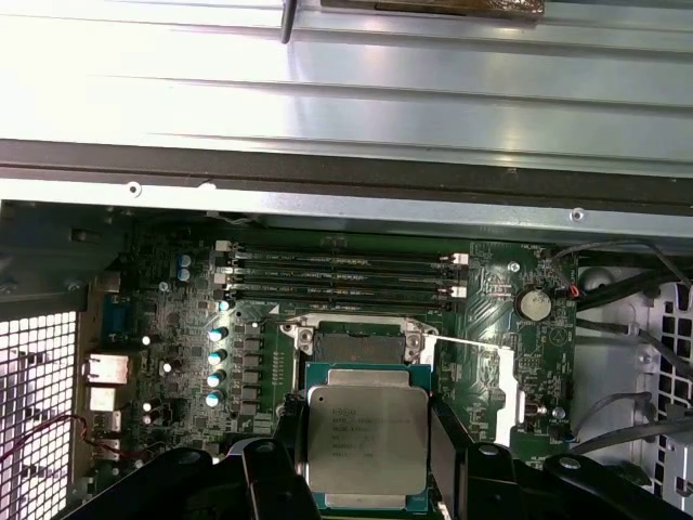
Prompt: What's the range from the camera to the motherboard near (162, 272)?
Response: 0.282m

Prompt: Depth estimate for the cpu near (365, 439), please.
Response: 0.150m

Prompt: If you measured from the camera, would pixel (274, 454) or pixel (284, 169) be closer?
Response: pixel (274, 454)

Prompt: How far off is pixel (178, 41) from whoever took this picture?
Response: 0.306m

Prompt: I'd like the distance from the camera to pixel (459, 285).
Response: 0.268m

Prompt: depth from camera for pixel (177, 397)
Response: 0.281m

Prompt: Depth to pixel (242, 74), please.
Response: 0.307m

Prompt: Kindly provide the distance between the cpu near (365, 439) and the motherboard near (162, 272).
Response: 0.193m

